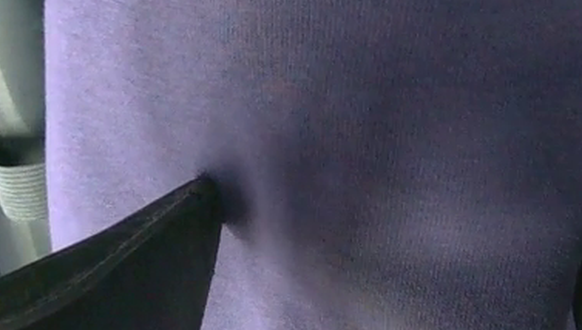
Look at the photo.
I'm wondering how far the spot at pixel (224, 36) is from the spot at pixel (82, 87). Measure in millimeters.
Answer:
40 millimeters.
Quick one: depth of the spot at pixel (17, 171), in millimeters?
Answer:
240 millimeters.
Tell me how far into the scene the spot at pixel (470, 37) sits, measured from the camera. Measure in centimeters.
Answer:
11.5 centimeters.
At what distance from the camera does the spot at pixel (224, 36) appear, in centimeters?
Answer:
13.3 centimeters.
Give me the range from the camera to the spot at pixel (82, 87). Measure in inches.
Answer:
6.1 inches.
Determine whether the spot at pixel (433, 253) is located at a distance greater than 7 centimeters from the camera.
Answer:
Yes.
